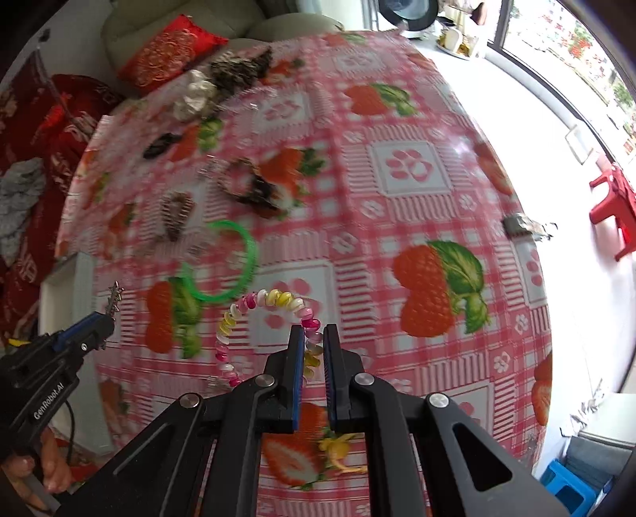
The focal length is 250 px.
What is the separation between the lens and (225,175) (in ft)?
0.815

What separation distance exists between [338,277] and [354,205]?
68 millimetres

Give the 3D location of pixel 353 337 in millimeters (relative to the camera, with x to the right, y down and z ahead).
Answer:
(32, 51, 182)

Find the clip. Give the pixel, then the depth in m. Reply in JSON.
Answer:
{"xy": [115, 296], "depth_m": 0.157}

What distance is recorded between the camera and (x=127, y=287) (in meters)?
0.236

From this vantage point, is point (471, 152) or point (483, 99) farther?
point (483, 99)

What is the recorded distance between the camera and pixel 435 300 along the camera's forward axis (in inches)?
7.03

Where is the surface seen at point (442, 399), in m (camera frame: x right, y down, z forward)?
(0.038, 0.037, 0.057)

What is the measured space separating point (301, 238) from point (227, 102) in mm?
264

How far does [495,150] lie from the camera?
20.6 cm

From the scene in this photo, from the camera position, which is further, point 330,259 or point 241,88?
point 241,88

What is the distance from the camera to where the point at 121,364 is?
212mm

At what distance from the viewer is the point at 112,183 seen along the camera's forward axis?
30.7 cm

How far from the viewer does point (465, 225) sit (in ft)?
0.624

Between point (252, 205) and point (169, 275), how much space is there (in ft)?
0.375

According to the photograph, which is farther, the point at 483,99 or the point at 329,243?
the point at 483,99

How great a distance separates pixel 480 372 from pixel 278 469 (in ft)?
0.624

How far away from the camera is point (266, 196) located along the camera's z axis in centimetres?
21.9
